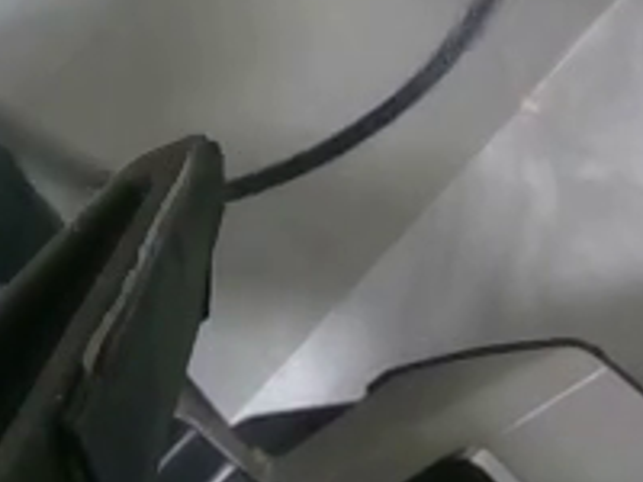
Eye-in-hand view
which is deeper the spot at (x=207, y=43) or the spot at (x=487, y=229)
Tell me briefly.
The farther one is the spot at (x=487, y=229).
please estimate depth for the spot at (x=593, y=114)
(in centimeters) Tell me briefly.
Around 97.1 cm.
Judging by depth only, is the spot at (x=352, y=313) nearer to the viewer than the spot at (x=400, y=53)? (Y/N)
N
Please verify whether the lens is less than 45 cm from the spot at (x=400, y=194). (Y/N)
N
